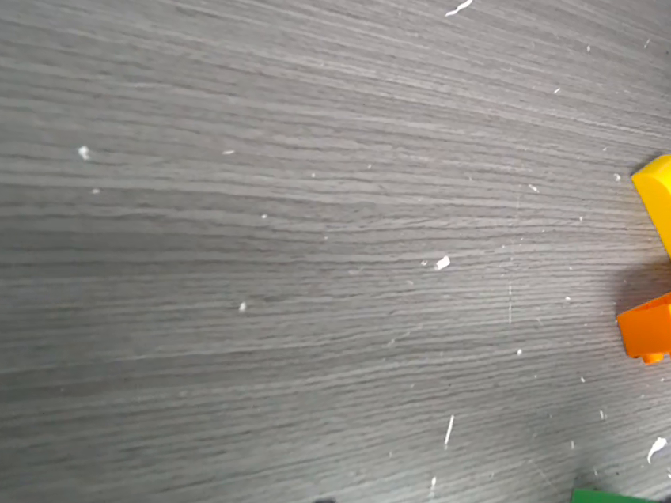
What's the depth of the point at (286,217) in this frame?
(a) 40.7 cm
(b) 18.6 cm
(b)
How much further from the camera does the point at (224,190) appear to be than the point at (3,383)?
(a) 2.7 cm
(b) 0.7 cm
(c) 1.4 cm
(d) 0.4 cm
(a)
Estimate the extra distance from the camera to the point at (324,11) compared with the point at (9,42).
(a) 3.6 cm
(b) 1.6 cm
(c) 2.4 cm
(a)
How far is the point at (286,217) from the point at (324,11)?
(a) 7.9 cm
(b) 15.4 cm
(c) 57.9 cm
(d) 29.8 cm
(a)
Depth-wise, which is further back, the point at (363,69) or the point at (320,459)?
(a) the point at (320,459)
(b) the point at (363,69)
(b)
